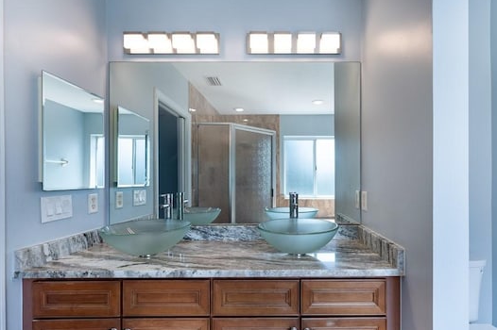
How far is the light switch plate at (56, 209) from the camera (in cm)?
146.7
